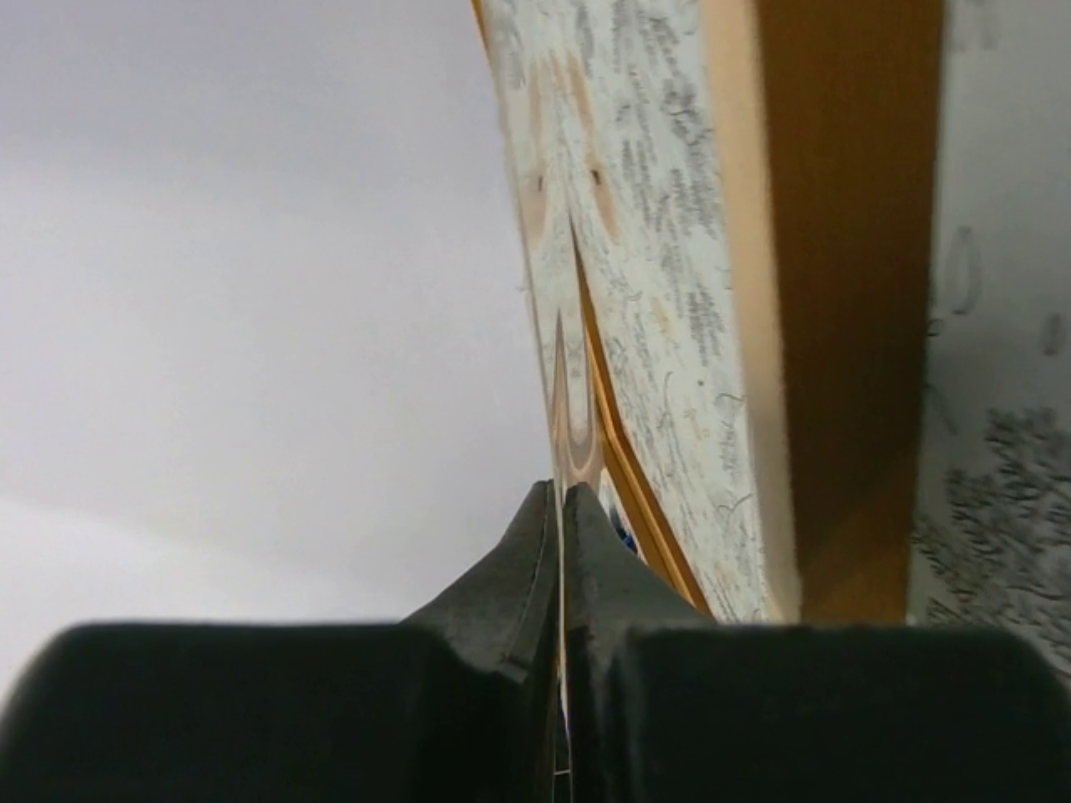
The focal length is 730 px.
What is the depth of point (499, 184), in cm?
53.8
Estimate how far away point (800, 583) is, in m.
0.11
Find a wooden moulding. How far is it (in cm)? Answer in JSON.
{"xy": [824, 67], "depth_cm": 7.3}
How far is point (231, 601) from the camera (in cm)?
78.0
